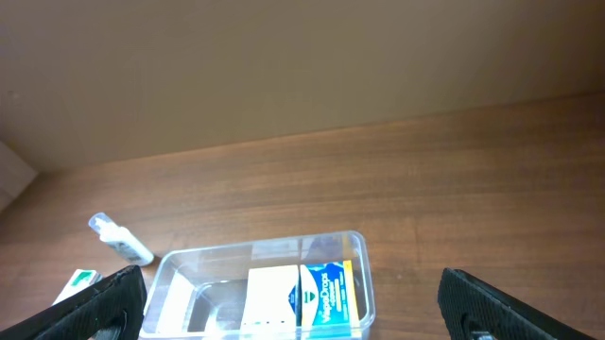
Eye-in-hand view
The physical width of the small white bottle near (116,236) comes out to 46 mm.
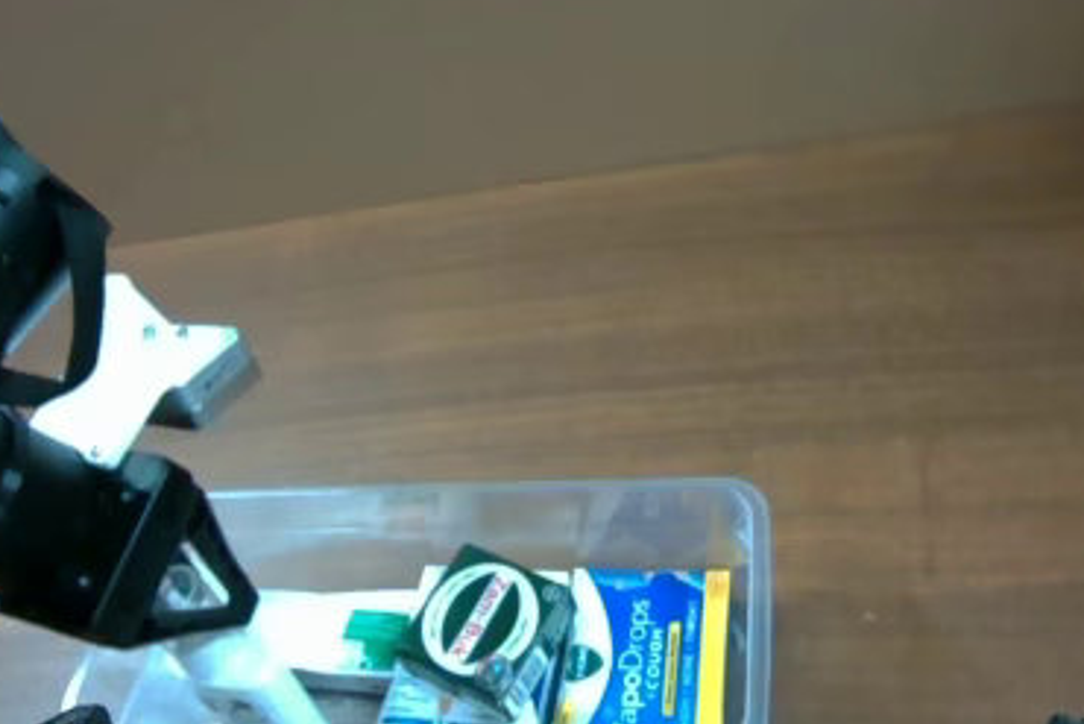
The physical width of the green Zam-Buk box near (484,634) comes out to 67 mm.
